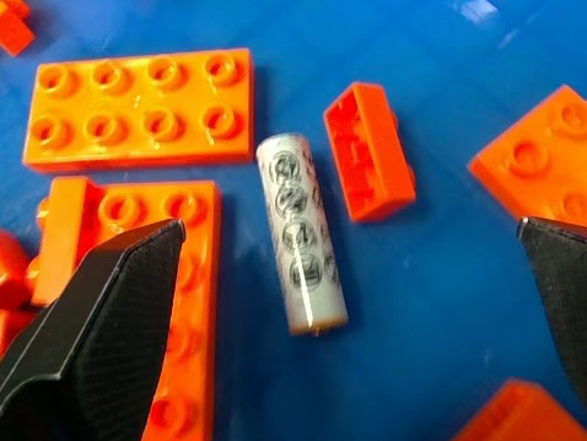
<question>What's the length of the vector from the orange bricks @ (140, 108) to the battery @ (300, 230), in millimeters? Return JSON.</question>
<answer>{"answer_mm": 55}</answer>
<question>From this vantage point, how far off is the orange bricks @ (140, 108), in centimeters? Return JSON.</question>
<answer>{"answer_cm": 12.8}</answer>
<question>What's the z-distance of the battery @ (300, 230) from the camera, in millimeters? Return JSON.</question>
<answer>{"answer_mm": 114}</answer>
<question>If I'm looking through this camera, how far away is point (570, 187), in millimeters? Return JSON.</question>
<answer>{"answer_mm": 113}</answer>
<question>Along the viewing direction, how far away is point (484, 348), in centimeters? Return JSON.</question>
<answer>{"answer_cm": 11.5}</answer>
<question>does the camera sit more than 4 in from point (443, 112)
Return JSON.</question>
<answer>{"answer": true}</answer>
